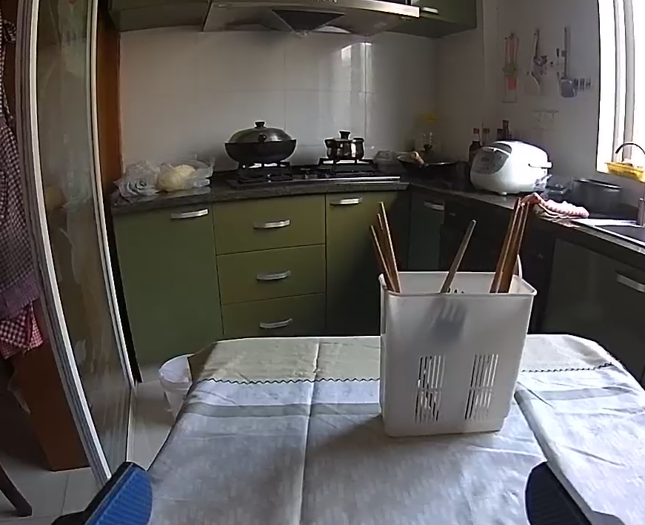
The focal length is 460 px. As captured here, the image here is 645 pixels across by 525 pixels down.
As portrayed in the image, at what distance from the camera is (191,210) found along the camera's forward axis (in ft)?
5.651

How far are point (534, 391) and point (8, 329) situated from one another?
1.286m

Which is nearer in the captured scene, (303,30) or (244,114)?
(303,30)

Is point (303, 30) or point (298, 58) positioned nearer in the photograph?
point (303, 30)

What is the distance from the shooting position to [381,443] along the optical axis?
422 mm

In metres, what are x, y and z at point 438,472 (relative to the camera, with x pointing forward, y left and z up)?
(0.376, -0.106, -0.189)

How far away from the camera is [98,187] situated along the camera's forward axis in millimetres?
1496

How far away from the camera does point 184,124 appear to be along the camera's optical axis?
2116 mm

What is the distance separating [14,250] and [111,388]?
56.3 cm

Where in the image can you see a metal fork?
(457, 271)

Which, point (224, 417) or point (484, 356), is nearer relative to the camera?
point (484, 356)

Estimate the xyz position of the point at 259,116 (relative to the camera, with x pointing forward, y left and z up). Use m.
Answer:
(2.228, 0.317, 0.750)

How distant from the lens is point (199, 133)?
2155 millimetres

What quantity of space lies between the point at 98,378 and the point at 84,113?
87.4 cm

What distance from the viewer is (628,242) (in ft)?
3.218

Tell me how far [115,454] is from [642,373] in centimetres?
145.5

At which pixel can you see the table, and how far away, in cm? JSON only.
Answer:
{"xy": [268, 523], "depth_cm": 32.1}

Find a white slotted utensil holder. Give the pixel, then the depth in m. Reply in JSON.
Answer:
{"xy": [453, 360], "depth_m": 0.401}

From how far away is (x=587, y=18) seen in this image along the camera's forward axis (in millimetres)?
1475

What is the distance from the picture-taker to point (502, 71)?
202.8 centimetres
